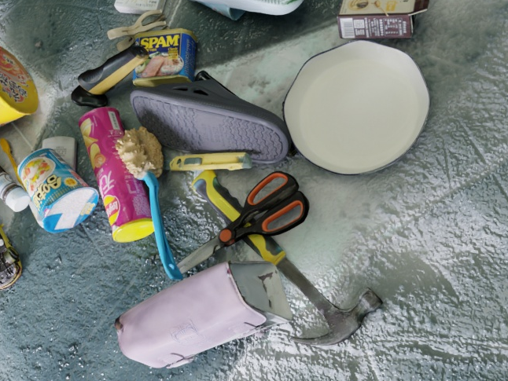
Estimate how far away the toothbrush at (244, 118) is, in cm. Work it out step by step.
Opposite edges: (182, 144), (294, 145)
Physical span across the view ≈ 17.2 cm
Span in the image = sqrt((294 - 182)^2 + (145 - 144)^2) = 112 px
Focal length ≈ 720 px
Depth = focal length * physical span / span in the image = 720 * 17.2 / 112 = 110.6 cm
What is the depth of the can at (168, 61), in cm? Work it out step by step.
Opposite edges: (134, 43), (196, 43)
Physical span across the view ≈ 10.1 cm
Span in the image = 196 - 134 = 62 px
Depth = focal length * physical span / span in the image = 720 * 10.1 / 62 = 117.3 cm
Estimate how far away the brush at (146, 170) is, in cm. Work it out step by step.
Opposite edges: (124, 132), (182, 278)
Physical span across the view ≈ 23.4 cm
Span in the image = sqrt((182 - 124)^2 + (278 - 132)^2) = 157 px
Depth = focal length * physical span / span in the image = 720 * 23.4 / 157 = 107.3 cm
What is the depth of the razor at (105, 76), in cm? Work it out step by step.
Opposite edges: (132, 44), (80, 105)
Physical span across the view ≈ 13.1 cm
Span in the image = sqrt((132 - 80)^2 + (105 - 44)^2) = 80 px
Depth = focal length * physical span / span in the image = 720 * 13.1 / 80 = 117.9 cm
